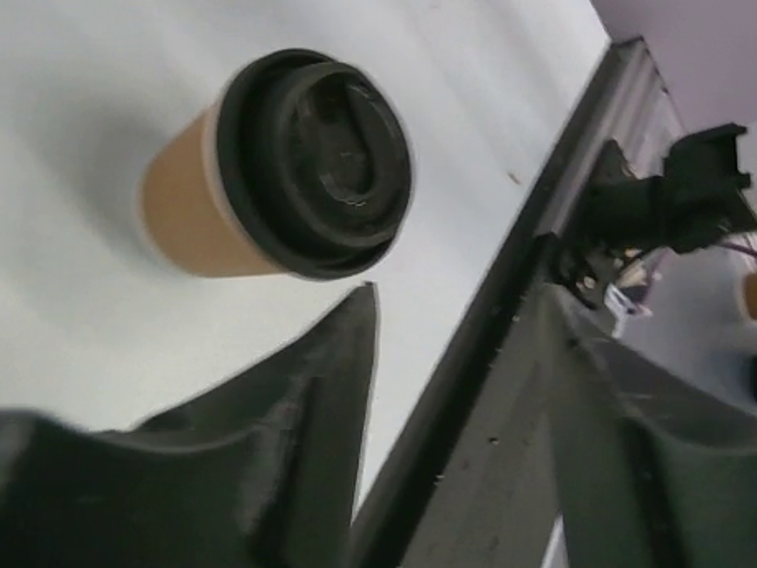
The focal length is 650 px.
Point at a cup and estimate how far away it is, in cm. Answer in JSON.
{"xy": [287, 178], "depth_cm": 21.7}
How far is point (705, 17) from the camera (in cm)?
75.5
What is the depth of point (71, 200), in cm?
26.3
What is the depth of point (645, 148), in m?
0.730
